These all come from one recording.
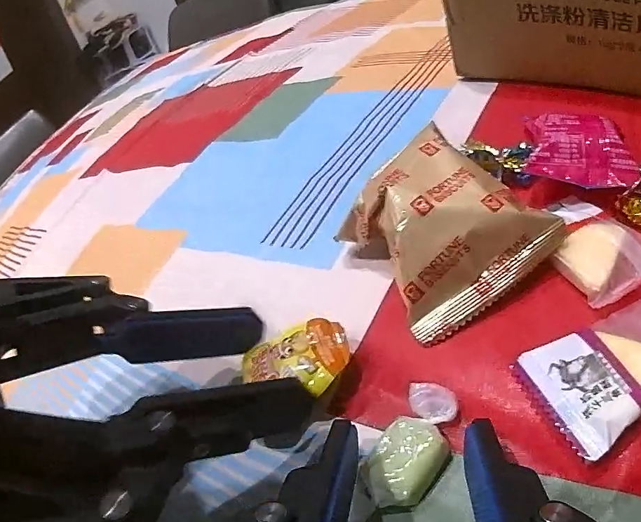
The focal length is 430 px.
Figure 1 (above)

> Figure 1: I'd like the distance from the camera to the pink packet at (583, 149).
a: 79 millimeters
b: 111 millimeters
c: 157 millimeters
c
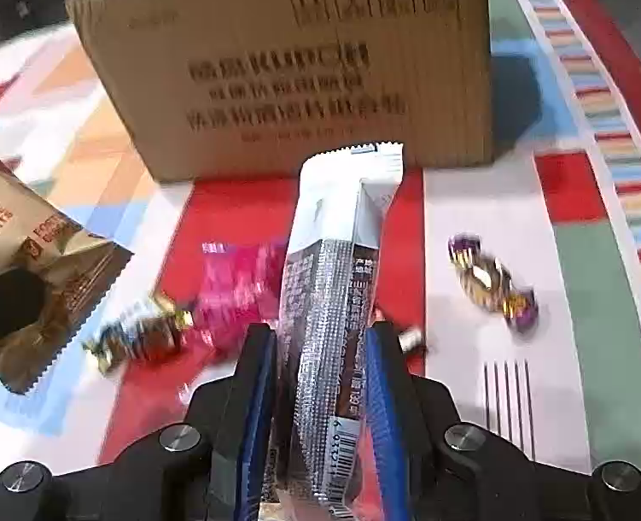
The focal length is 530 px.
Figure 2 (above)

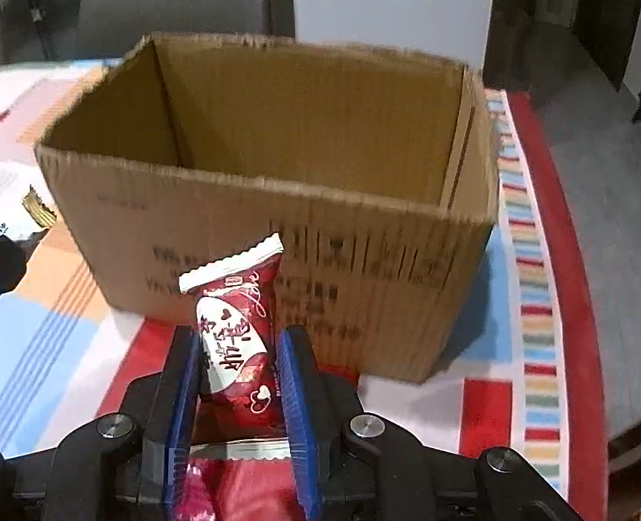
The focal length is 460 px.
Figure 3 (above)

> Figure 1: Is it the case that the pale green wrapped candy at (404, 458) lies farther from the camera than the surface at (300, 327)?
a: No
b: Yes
a
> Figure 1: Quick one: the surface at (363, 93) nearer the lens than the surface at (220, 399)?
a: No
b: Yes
a
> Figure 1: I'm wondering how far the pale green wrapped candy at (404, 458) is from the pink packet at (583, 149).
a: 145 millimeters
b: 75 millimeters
a
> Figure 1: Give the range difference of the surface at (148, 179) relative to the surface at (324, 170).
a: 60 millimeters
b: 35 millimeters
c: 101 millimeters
c
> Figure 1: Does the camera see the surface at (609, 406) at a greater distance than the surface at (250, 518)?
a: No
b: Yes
b
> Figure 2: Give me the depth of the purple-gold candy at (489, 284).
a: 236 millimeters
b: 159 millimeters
a
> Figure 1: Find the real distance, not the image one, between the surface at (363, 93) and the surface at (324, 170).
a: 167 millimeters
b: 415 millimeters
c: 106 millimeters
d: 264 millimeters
c
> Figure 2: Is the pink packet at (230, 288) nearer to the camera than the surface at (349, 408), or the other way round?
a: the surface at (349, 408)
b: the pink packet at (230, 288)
a
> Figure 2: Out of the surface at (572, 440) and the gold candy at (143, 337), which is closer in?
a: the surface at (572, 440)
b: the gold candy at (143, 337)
a
